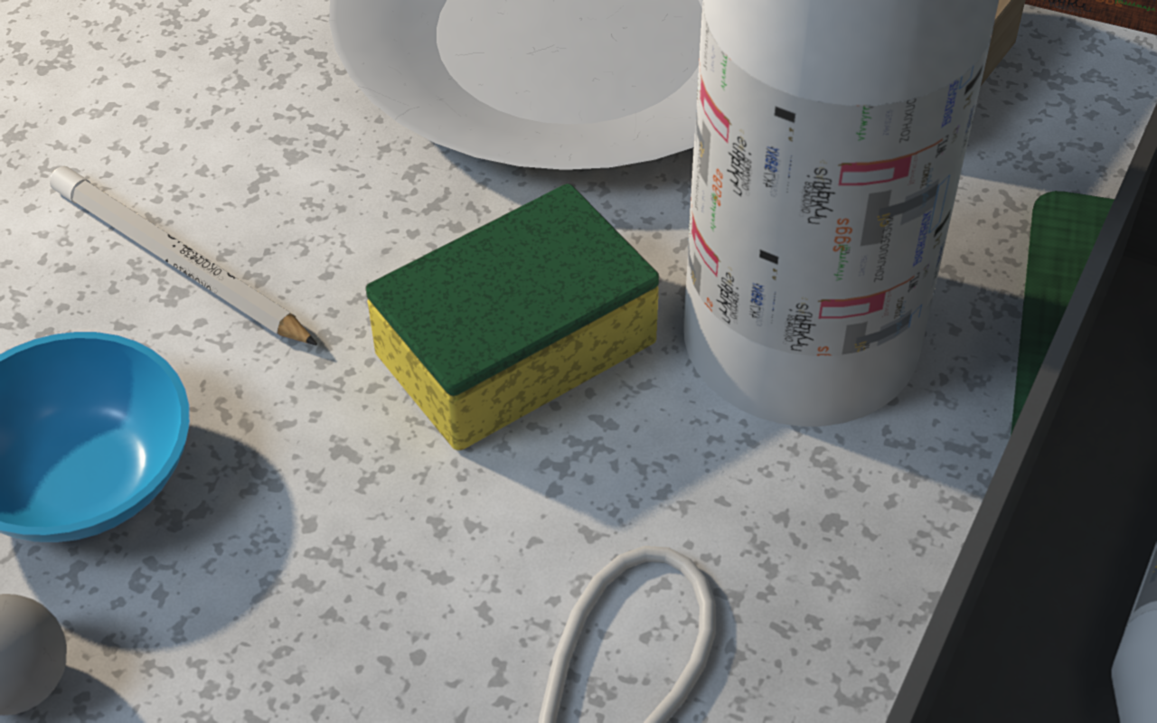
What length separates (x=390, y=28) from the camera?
763 millimetres

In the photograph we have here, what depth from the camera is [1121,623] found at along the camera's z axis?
0.588 m

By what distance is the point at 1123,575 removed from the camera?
59.9 centimetres

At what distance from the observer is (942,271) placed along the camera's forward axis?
0.690m

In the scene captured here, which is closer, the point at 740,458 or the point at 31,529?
the point at 31,529

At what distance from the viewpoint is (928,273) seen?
60.6 cm

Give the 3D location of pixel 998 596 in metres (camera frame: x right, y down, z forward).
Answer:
(0.138, 0.077, 0.594)

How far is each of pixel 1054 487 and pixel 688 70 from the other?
243 mm

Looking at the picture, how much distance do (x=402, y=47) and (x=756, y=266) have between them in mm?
237

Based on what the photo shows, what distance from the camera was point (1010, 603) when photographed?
0.593 metres

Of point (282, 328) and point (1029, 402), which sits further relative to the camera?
point (282, 328)

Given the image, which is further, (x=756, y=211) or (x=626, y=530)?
(x=626, y=530)

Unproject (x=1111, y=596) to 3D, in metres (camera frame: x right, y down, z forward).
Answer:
(0.175, 0.077, 0.594)

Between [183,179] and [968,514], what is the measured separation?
33.4 cm

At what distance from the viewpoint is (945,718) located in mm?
567

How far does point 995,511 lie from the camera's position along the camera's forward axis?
1.735 ft

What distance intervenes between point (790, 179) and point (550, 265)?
119mm
